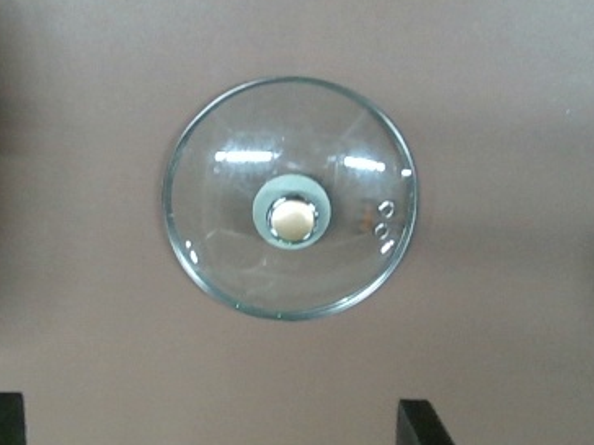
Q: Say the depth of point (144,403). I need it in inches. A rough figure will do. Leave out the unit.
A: 26
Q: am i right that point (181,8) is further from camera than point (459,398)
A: no
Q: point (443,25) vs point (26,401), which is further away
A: point (26,401)
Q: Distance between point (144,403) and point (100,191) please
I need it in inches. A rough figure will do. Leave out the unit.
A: 9
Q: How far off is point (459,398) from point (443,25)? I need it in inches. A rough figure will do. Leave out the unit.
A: 15
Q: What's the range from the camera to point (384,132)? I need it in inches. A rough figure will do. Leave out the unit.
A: 23
